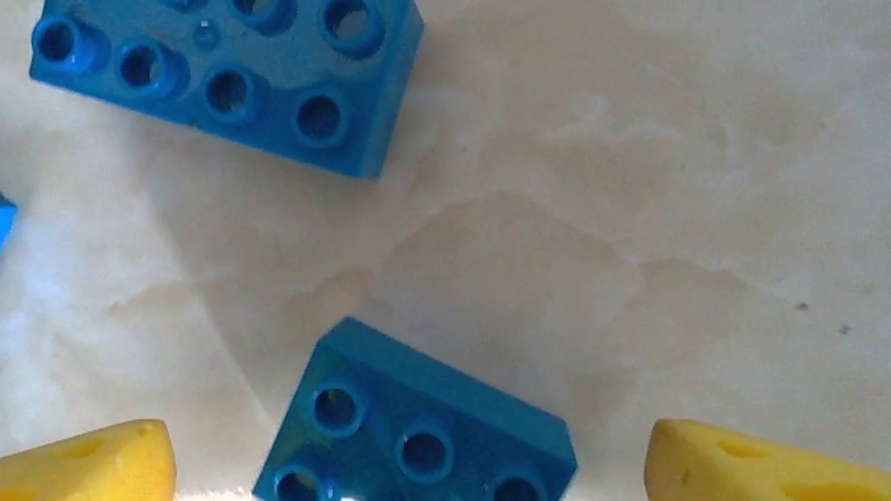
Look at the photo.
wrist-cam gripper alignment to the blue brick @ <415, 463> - Right 0.1cm, down 0.4cm.
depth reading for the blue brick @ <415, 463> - 9.6cm.
